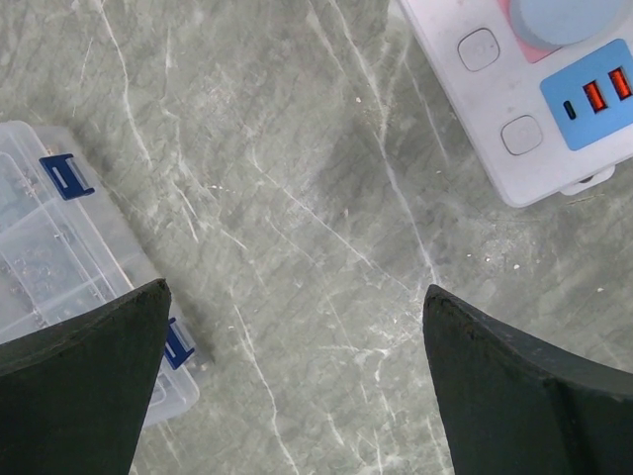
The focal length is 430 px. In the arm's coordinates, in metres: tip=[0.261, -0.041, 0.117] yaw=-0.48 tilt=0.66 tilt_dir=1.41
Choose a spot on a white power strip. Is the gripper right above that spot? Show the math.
White power strip: pixel (494, 71)
Spot straight below the gripper: (348, 223)
Gap right in the image ~ 0.067 m
Gap up in the image ~ 0.079 m
Image right, in the arm's axes = (cos(yaw), sin(yaw)) = (cos(-0.48), sin(-0.48)) = (0.887, -0.462)
Image up, in the arm's axes = (-sin(yaw), cos(yaw)) = (0.462, 0.887)
Move = gap right * image right + gap up * image up = 0.067 * (0.887, -0.462) + 0.079 * (0.462, 0.887) = (0.096, 0.039) m
Target = tip + move = (0.261, -0.041) + (0.096, 0.039) = (0.357, -0.002) m
Length of the move = sqrt(0.096**2 + 0.039**2) = 0.104 m
Lined up (within 0.02 m)? 0.104 >= 0.02, so no
